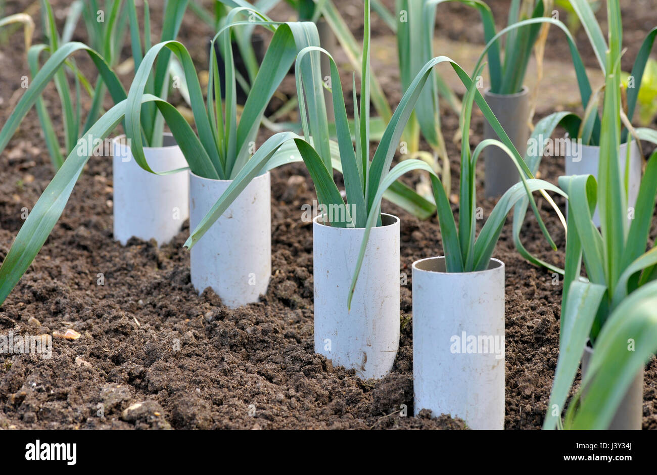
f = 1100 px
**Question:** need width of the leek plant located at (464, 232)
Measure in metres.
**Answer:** around 0.16 m

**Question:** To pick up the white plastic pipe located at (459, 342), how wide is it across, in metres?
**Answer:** around 0.07 m

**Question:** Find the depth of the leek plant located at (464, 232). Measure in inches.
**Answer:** around 32 in

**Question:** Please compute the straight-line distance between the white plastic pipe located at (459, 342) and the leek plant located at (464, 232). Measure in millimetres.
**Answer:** around 83 mm

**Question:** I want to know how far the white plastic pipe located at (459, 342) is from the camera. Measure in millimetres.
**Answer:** around 812 mm

